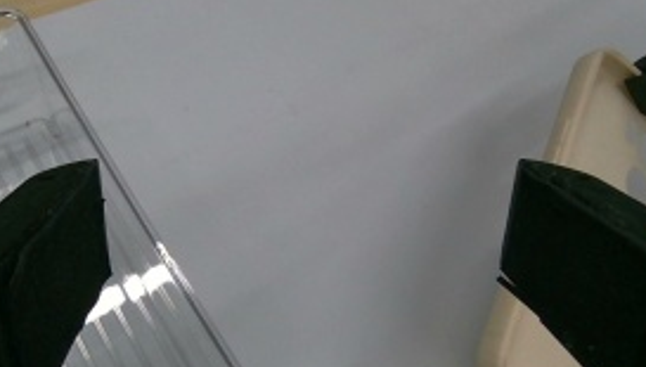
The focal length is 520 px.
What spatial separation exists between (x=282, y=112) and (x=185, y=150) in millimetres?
64

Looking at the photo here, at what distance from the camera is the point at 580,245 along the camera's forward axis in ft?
0.272

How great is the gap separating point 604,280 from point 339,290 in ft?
0.606

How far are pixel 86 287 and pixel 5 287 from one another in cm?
2.4

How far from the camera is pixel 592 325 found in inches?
3.18

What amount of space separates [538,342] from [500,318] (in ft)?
0.078

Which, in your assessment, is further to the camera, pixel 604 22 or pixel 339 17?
pixel 604 22

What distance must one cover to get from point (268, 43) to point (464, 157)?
14.4cm

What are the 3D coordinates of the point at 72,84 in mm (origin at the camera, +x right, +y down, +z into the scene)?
(-146, -58, 286)

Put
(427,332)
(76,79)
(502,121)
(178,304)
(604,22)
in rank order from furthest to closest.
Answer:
(604,22) → (502,121) → (76,79) → (427,332) → (178,304)

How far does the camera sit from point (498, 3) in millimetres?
414

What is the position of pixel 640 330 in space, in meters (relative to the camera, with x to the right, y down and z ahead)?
(0.042, 0.020, 0.073)

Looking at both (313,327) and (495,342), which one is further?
(313,327)

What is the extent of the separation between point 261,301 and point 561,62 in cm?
28.9

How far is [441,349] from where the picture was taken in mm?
252

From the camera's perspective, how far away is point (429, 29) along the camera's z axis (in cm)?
38.0

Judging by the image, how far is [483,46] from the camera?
383mm

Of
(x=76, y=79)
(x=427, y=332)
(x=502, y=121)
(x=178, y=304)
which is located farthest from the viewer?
(x=502, y=121)

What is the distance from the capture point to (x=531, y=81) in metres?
0.373

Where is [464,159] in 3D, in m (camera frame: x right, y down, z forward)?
(0.085, -0.014, 0.320)

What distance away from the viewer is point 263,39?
0.339 metres

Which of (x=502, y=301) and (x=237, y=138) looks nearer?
(x=502, y=301)

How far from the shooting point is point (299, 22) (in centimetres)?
35.5
